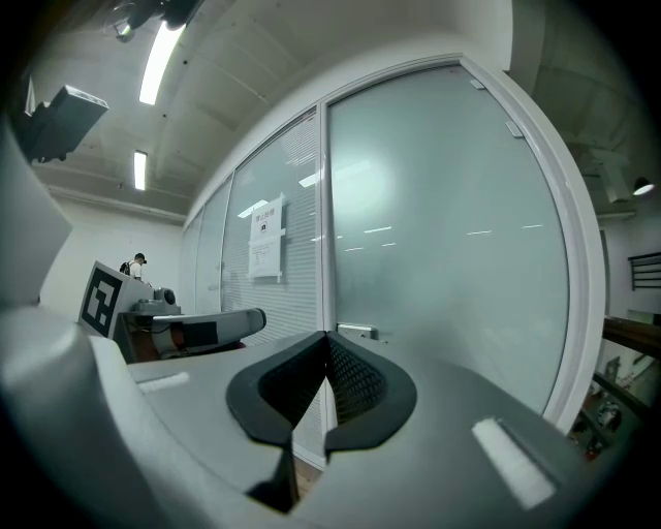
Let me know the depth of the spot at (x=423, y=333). 415 mm
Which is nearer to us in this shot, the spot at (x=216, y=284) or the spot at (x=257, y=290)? the spot at (x=257, y=290)
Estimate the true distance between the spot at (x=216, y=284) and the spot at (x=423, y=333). 1528 mm
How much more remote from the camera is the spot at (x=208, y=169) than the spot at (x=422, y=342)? 1729 mm
